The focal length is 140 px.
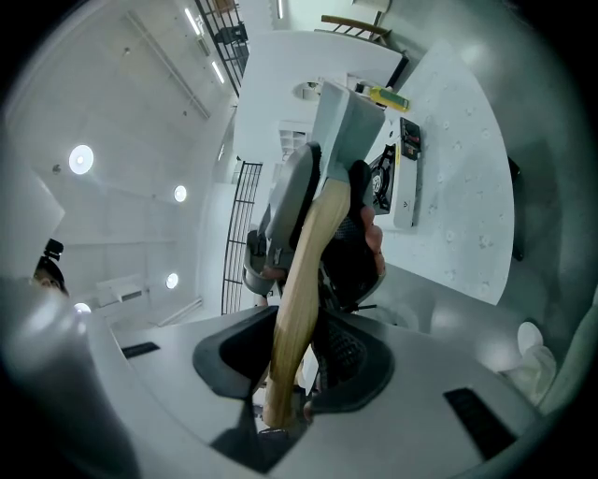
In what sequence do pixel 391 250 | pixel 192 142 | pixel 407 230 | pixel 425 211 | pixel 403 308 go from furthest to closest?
pixel 192 142 → pixel 403 308 → pixel 391 250 → pixel 407 230 → pixel 425 211

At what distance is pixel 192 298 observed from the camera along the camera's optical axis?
4542 mm

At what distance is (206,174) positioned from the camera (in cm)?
453.9

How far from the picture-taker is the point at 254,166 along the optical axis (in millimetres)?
4638

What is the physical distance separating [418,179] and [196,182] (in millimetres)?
5852

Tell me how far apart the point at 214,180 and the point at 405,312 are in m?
6.274

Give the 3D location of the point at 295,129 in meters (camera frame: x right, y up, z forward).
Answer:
(-0.053, 2.324, 2.571)

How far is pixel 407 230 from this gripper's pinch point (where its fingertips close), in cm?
42.3

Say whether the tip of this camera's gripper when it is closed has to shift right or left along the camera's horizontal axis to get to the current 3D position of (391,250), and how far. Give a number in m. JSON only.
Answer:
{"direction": "right", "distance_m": 0.317}

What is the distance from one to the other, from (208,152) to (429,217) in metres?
6.329

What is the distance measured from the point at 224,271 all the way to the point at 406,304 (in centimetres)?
520.3

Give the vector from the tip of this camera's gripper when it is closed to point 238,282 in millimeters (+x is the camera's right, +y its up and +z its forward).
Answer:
(-2139, -1505, 4666)

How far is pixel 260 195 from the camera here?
4.580 meters

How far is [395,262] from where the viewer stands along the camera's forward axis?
385 mm

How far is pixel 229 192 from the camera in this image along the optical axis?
464.2 centimetres

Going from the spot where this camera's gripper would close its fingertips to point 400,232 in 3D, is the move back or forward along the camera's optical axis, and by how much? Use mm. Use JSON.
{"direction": "forward", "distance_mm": 285}

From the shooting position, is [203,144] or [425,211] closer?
[425,211]

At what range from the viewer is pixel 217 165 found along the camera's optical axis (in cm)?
460.5

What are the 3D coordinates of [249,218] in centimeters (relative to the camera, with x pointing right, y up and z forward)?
(-167.1, 70.8, 472.6)

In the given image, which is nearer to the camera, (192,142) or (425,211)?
(425,211)

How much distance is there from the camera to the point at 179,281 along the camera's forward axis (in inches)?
156.99

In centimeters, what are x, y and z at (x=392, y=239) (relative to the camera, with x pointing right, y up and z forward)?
(31.8, 0.0, 42.4)

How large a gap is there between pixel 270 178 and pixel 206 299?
16.879ft

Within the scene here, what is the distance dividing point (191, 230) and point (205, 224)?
0.557 m

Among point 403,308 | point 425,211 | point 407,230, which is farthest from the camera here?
point 403,308

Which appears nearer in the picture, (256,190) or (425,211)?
(425,211)

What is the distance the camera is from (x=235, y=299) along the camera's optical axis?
477.2 centimetres
